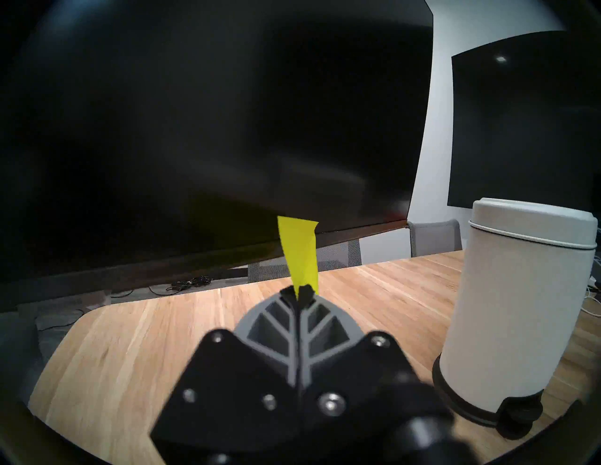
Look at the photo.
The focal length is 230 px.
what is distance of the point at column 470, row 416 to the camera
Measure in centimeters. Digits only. 21.9
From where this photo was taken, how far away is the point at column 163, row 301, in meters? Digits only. 0.510
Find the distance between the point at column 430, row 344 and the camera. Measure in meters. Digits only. 0.382
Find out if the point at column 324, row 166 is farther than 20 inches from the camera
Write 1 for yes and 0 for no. 0
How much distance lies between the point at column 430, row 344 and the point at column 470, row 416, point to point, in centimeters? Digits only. 16.6
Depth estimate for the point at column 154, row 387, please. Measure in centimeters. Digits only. 26.9
